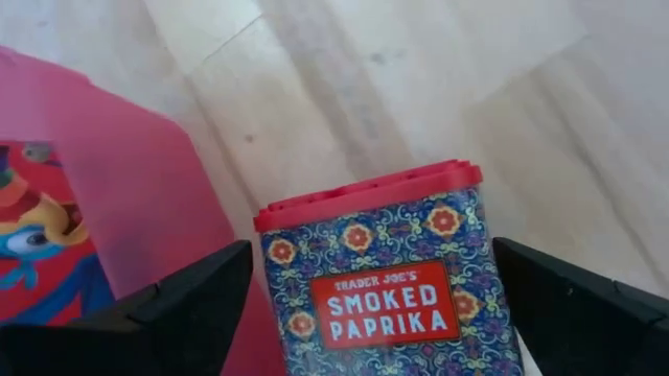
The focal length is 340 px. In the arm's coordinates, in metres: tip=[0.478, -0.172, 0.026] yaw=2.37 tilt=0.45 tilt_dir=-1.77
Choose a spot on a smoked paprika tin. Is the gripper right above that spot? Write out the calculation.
Smoked paprika tin: pixel (382, 276)
Going straight down, the gripper lands at: (368, 250)
Error right in the image ≈ 0.006 m
Error up in the image ≈ -0.005 m
Image right, in the arm's axes = (cos(yaw), sin(yaw)) = (cos(2.37), sin(2.37)) = (-0.717, 0.697)
Image up, in the arm's axes = (-sin(yaw), cos(yaw)) = (-0.697, -0.717)
Move = error right * image right + error up * image up = 0.006 * (-0.717, 0.697) + (-0.005) * (-0.697, -0.717) = (-0.001, 0.008) m
Goal = tip + move = (0.478, -0.172) + (-0.001, 0.008) = (0.477, -0.164) m
Length of the move = sqrt((-0.001)^2 + 0.008^2) = 0.008 m
Lined up (within 0.02 m)? 0.008 < 0.02, so yes
